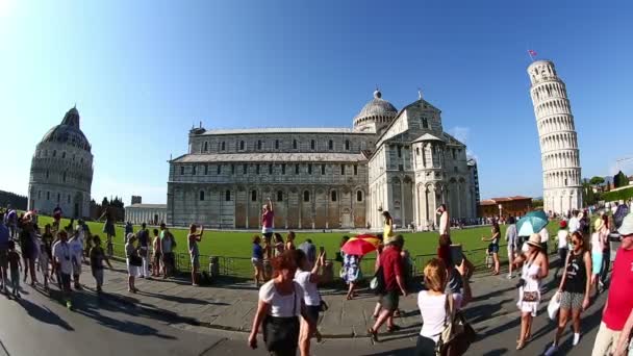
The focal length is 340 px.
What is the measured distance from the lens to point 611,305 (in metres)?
3.40

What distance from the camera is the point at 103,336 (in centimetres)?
647

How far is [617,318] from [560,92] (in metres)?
82.7

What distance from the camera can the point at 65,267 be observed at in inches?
364

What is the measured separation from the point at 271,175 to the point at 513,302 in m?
46.1

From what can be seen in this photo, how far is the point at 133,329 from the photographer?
6914 mm

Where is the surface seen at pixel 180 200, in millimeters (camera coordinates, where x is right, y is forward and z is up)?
(-21504, 53531, -3543)

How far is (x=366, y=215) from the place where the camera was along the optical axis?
52156 mm

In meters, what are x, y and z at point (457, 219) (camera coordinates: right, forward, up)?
(17.81, 42.69, -5.19)

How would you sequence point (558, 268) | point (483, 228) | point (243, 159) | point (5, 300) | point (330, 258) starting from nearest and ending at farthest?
point (5, 300)
point (558, 268)
point (330, 258)
point (483, 228)
point (243, 159)

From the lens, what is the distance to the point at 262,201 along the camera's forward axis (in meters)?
52.9

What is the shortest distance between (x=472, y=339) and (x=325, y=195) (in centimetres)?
4899

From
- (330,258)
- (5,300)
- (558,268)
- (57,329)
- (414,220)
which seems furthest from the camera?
(414,220)

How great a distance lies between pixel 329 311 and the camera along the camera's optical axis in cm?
798

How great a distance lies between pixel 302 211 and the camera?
173 ft

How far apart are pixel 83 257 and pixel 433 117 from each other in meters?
41.8

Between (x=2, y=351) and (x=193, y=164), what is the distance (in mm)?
50297

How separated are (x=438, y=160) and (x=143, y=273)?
3662 centimetres

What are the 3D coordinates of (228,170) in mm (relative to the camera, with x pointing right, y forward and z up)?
(-13811, 53094, 1226)

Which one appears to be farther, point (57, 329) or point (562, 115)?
point (562, 115)

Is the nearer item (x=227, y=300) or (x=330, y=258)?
(x=227, y=300)

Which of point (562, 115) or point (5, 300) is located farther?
point (562, 115)

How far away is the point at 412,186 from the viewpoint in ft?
143
